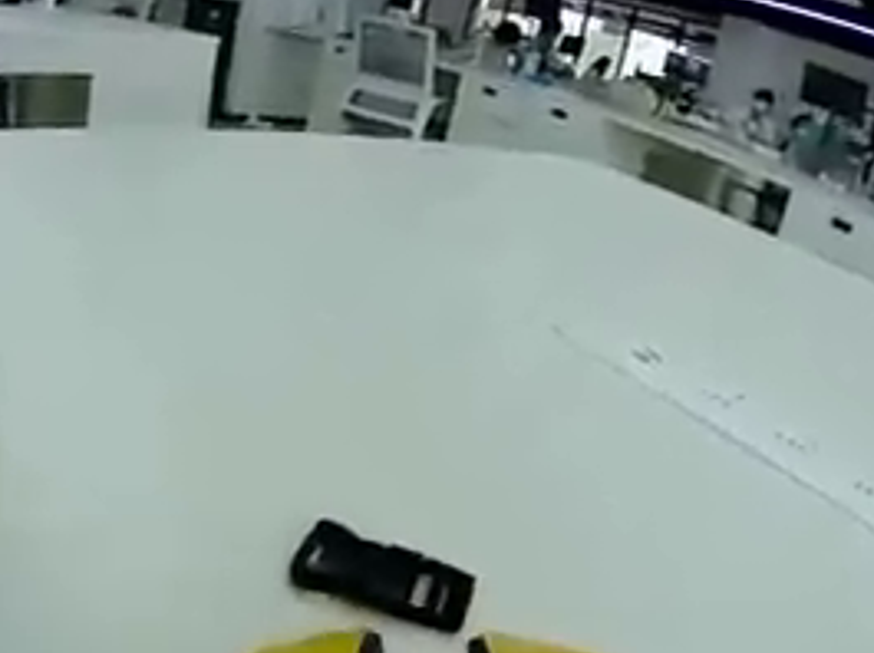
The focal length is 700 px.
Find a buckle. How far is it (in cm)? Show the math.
Location: (380, 578)
Opposite edges: (298, 549), (470, 606)
Size in pixels = √((470 - 298)² + (606 - 549)²) = 181 px
Real size ≈ 4.2 cm
Depth = focal length · real size / size in pixels = 700 · 4.2 / 181 = 16.2 cm
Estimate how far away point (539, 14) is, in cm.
519.0
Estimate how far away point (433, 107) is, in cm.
323.2
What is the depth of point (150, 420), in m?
0.20
